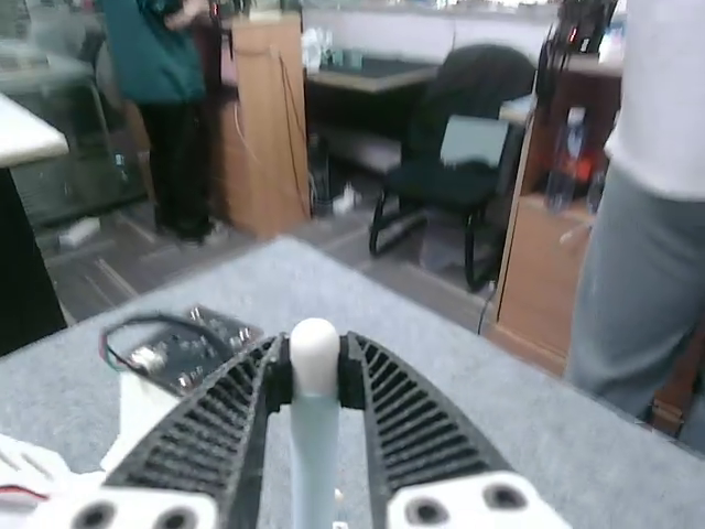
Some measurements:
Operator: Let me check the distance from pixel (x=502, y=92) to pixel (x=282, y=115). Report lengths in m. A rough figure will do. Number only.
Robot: 0.8
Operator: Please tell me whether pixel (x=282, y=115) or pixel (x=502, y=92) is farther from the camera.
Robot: pixel (x=282, y=115)
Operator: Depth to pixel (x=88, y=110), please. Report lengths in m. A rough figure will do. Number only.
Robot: 2.2
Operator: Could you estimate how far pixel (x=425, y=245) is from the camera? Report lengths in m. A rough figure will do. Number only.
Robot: 2.0
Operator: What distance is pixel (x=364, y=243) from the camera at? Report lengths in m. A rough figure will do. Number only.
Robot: 2.0
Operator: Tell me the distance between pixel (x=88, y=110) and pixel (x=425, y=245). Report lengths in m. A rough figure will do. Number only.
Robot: 1.6
